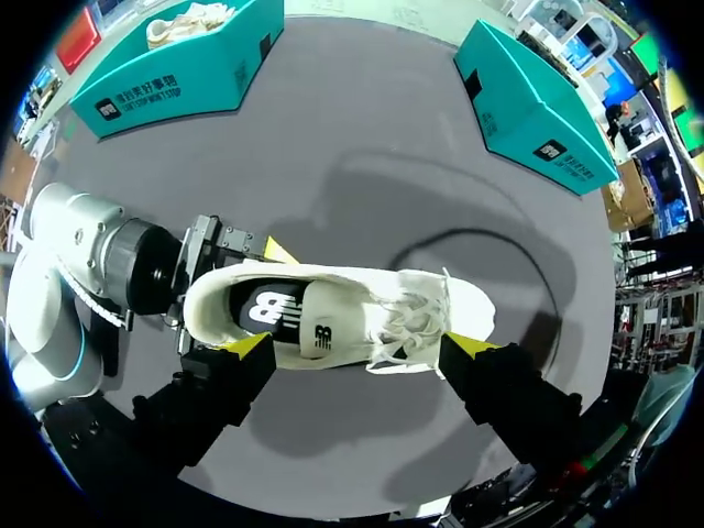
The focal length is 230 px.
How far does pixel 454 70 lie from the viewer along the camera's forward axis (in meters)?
0.36

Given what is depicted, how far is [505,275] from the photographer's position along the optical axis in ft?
0.94

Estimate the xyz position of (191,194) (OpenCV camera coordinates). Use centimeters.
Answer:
(-20.5, -7.3, 23.1)

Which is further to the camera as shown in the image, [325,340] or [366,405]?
[366,405]

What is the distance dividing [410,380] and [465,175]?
0.29 m

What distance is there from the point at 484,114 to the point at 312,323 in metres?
0.42

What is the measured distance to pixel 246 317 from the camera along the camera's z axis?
183mm

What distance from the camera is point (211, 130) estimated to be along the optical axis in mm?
249

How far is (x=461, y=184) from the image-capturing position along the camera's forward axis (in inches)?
11.69

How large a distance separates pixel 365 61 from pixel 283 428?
572 millimetres

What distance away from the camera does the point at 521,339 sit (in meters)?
0.28

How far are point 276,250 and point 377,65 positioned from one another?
14.62 inches

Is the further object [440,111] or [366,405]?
[440,111]

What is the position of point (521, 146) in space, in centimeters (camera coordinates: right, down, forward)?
(27.4, -17.6, 28.6)

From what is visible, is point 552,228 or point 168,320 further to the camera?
point 552,228

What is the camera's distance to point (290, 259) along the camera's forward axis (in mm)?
210

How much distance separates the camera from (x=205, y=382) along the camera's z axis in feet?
0.17

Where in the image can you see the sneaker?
[363,314]
